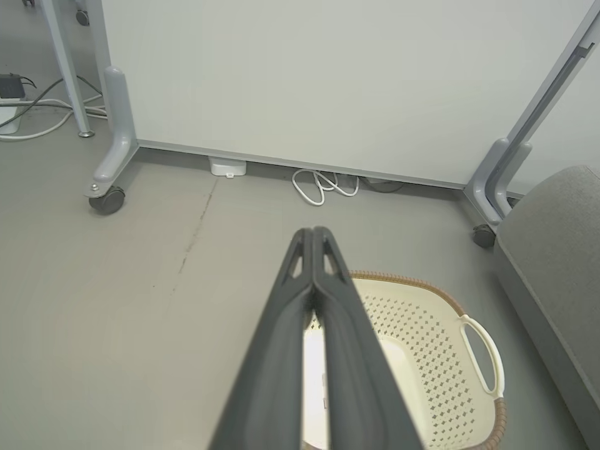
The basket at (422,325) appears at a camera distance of 51 centimeters.
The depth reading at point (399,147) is 79 centimeters.
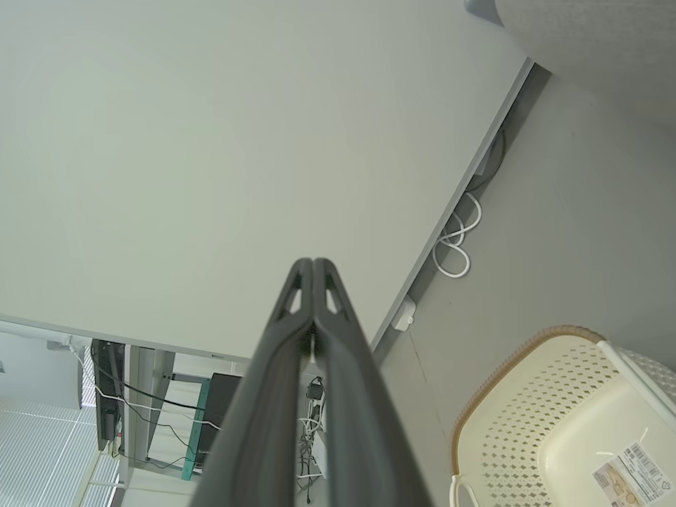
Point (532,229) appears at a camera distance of 66 centimeters.
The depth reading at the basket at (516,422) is 51 centimeters.
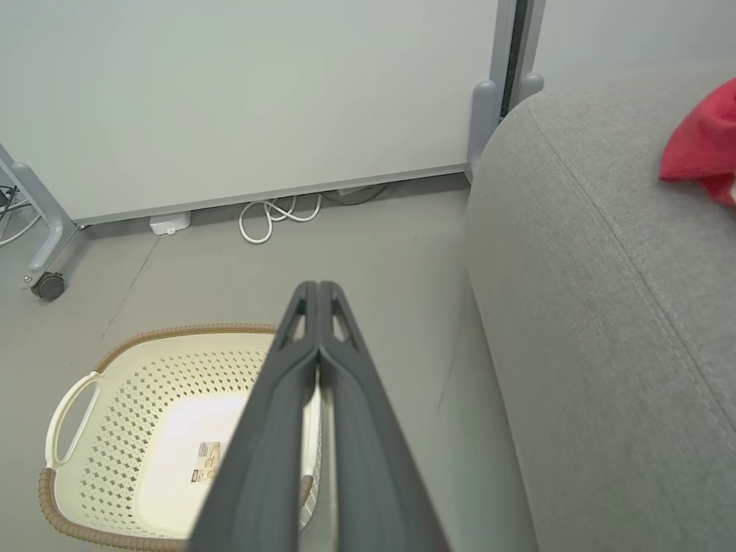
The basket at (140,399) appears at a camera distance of 49 centimeters.
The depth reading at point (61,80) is 59 centimeters.
